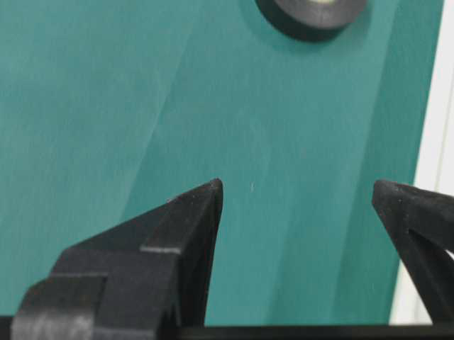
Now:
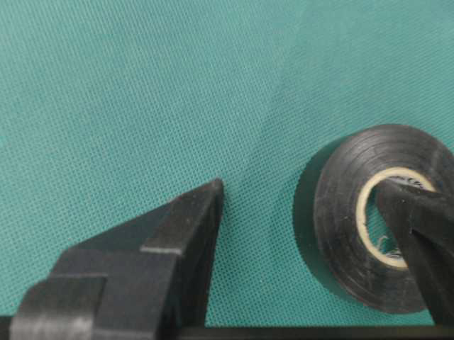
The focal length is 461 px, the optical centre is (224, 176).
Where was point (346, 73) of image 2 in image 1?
out of view
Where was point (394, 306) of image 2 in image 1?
[317, 24]
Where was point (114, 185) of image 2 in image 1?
out of view
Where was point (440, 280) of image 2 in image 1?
on the gripper
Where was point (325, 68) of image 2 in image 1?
out of view
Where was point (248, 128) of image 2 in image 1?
out of view
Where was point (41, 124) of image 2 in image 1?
out of view
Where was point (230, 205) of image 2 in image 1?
out of view
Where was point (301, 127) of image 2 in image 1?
out of view
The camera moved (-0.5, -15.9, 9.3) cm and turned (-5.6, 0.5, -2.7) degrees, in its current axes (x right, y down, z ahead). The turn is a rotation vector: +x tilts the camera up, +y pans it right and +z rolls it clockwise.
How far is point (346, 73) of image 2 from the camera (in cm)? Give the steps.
Match in image 1: out of view, so can't triangulate
Depth by eye ~ 19.6 cm
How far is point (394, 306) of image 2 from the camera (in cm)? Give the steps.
Match in image 1: (317, 24)
Lens distortion: small
Without the rotation = (317, 24) rotated by (5.6, -0.5, 2.7) degrees = (325, -23)
Disparity in y = -23 - 306 = -329 px
Pixels from centre = -23 - 176 = -199 px
Depth = (focal length * move down - pixels from centre * move ahead) / disparity = (461 * (-15.9) - (-199) * 9.3) / (-329) = (-7329.9 - (-1850.7)) / (-329) = -5479.2 / (-329) = 16.7 cm
